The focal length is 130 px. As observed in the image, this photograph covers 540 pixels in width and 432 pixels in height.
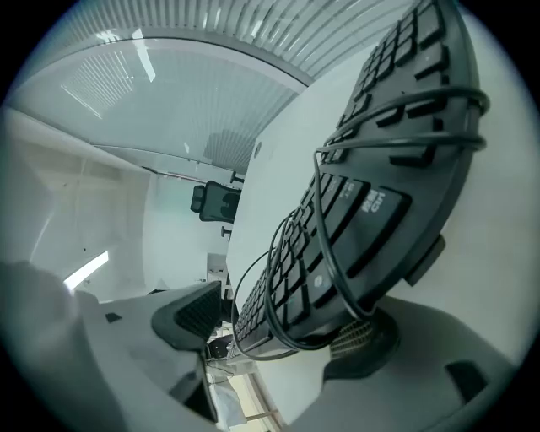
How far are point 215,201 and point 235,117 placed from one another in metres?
1.242

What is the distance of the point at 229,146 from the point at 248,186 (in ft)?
1.329

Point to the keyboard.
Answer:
(370, 202)

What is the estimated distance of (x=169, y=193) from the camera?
2.464m

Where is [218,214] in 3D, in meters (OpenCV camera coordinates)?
(-0.647, -0.049, 1.514)

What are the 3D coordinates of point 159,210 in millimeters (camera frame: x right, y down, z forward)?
(-2604, -191, 2405)

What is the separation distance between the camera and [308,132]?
177 millimetres

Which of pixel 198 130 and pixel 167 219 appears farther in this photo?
pixel 167 219

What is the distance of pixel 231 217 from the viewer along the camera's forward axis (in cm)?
153.3

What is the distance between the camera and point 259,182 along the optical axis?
0.336m

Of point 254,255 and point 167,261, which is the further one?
point 167,261

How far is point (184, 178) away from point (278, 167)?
3.120 meters

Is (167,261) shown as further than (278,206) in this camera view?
Yes

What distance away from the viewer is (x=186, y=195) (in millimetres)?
2636

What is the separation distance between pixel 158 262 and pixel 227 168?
3.157m

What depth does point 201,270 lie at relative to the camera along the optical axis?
2922 mm

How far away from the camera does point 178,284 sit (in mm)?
2691

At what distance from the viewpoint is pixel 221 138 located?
57.4 cm
